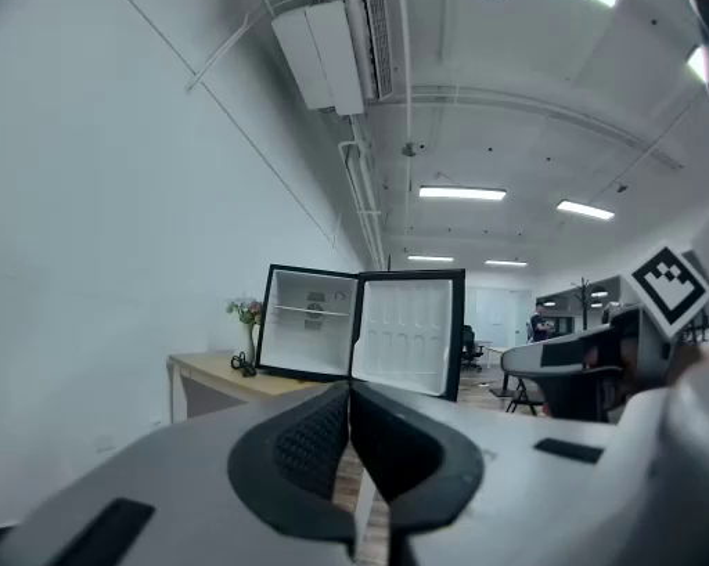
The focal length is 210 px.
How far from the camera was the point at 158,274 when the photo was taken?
749 mm

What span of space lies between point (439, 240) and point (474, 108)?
382.7 cm

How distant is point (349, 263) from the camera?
419.2 cm

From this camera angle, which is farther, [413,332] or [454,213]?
[454,213]

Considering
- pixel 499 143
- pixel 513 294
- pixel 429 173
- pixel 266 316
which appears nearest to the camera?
pixel 266 316

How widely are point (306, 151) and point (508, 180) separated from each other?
3.595 metres

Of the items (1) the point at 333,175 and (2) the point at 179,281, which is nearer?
(2) the point at 179,281

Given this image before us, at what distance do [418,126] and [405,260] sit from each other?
3.503 meters

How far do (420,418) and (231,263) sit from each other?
4.701 ft

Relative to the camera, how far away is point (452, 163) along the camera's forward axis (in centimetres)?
311.5

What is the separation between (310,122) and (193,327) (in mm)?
2432

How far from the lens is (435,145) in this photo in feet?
9.221

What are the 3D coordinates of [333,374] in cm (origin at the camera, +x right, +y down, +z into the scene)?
(-9.0, 39.0, 84.7)

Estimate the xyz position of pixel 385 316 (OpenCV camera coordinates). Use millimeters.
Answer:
(120, 129, 797)

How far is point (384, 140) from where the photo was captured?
2.778 m

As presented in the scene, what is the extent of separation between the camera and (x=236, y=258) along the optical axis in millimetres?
1270

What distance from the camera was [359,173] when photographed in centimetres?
250.8

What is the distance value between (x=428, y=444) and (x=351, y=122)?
7.921 ft

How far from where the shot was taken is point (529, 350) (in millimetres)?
157

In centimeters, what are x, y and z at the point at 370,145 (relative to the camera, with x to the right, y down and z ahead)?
(21.9, -181.3, 246.5)

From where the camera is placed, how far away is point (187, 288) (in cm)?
91.5

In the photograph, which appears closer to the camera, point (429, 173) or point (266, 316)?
point (266, 316)

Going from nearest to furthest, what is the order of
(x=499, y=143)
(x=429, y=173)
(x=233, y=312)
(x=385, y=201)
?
(x=233, y=312) < (x=499, y=143) < (x=429, y=173) < (x=385, y=201)
